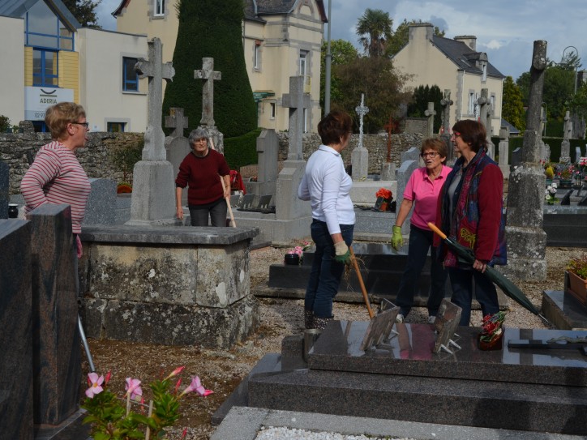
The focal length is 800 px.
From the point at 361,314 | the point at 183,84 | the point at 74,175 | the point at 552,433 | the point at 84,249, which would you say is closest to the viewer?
the point at 552,433

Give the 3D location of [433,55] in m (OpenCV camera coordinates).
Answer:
(9.61, -11.31, 55.02)

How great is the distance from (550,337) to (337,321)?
1362 mm

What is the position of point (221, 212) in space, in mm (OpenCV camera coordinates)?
(-778, -79, 8666)

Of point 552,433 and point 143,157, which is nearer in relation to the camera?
point 552,433

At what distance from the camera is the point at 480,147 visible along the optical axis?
5.60 m

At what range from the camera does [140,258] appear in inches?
245

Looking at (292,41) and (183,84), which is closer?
(183,84)

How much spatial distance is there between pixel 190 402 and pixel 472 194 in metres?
2.35

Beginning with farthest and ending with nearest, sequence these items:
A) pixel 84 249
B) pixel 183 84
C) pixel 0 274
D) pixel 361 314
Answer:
pixel 183 84, pixel 361 314, pixel 84 249, pixel 0 274

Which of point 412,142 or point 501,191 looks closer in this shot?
point 501,191

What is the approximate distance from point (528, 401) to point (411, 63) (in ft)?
175

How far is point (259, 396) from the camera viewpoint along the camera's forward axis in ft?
14.7

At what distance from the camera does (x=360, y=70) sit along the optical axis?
153ft

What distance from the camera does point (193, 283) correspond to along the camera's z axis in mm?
6170

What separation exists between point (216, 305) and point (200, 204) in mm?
2530

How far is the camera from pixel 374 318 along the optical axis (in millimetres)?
4602

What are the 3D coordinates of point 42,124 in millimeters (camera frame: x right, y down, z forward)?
(-10179, -3881, 32356)

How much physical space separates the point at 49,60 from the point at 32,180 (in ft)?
96.3

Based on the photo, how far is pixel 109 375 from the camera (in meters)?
2.95

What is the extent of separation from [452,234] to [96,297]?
2.84 metres

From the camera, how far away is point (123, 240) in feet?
20.4

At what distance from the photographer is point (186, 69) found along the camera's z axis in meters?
29.6
